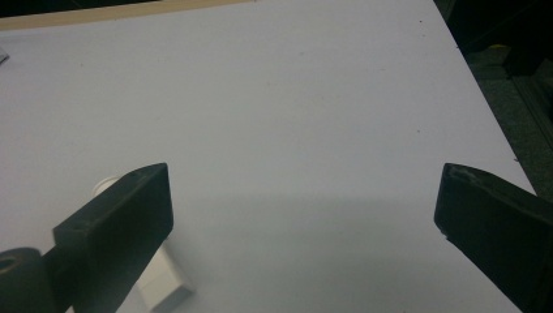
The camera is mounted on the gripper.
Of the spot at pixel <137, 22> and the white cylinder located at <157, 279>, the one sitting further away is the spot at pixel <137, 22>.
The actual distance between the spot at pixel <210, 71> and the white cylinder located at <157, 279> is close to 7.8in.
The spot at pixel <518, 54> lies at roughly 40.9in from the camera.
Along the camera's viewing axis, the spot at pixel <334, 270> is 6.0in out.
From the lens, the spot at pixel <201, 71> is about 11.1in away.
The image puts the spot at pixel <480, 274> at a depth of 5.6in.
